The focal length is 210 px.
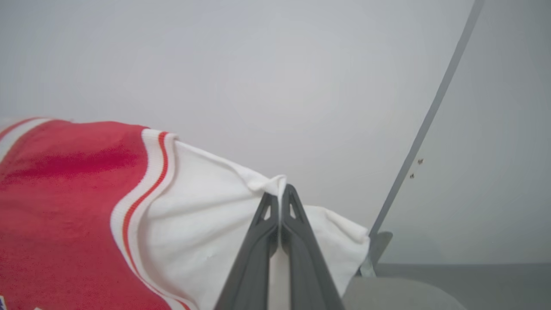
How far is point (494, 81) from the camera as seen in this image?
358 millimetres

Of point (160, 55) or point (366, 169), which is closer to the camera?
point (160, 55)

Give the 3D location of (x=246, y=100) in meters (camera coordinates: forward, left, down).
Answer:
(0.287, 0.038, -0.072)

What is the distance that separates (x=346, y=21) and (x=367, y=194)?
0.282 meters

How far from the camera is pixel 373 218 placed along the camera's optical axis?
0.417 metres

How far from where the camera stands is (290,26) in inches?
10.71

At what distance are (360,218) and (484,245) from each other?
18.09 inches

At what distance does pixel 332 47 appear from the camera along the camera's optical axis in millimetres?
271

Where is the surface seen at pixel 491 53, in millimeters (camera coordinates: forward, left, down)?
(350, -381, -177)

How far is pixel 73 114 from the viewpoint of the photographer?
277 mm

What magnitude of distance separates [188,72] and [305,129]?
6.88 inches

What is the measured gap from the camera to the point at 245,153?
32.4 centimetres

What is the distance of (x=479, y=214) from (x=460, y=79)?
0.366 m

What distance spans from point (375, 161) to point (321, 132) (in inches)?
4.47

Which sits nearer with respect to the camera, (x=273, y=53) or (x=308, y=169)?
(x=273, y=53)

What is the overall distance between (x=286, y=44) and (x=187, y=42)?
0.124m

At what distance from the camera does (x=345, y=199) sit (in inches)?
15.13

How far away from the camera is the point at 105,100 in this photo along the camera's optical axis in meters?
0.273

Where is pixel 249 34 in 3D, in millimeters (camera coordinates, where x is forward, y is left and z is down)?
(267, 32, -152)

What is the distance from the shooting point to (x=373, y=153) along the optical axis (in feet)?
1.124

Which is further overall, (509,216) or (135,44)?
(509,216)
